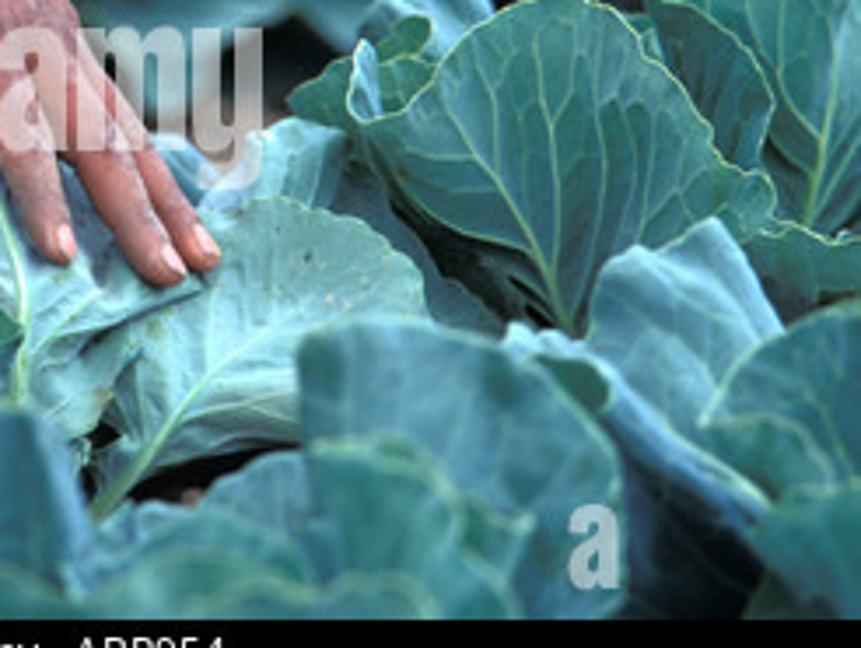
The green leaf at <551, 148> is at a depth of 104.2 cm.
